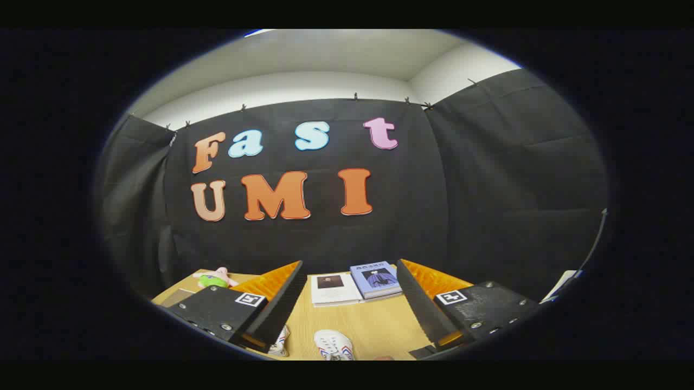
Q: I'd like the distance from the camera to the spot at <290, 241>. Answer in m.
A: about 0.691 m
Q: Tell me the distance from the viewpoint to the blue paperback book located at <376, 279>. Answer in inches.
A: about 20.5 in
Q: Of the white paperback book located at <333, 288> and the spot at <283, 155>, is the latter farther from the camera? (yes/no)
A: yes
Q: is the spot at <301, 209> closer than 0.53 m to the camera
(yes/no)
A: no
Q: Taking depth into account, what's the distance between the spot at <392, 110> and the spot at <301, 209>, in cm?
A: about 86.4 cm
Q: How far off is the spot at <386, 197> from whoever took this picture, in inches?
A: about 31.3 in
